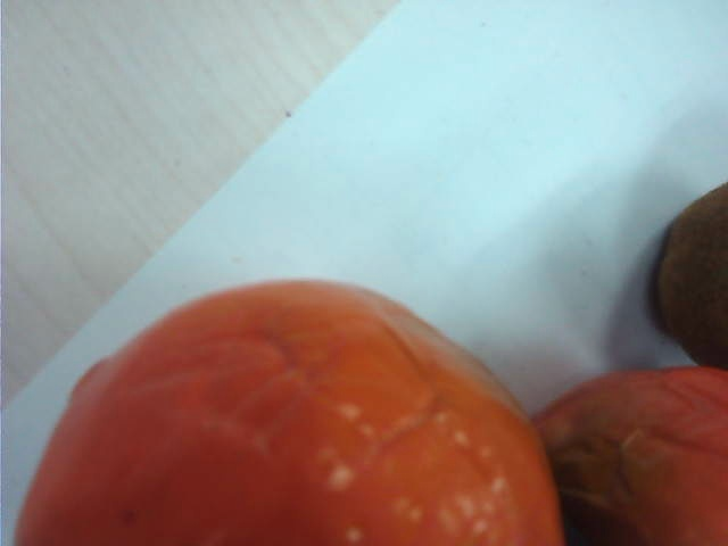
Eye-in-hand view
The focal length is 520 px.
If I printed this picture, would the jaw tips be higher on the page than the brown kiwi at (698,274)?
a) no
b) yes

a

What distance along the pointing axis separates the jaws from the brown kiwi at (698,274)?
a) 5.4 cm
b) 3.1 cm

a

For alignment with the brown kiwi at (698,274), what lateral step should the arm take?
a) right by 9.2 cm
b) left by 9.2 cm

a

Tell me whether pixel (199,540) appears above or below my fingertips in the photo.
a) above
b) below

b

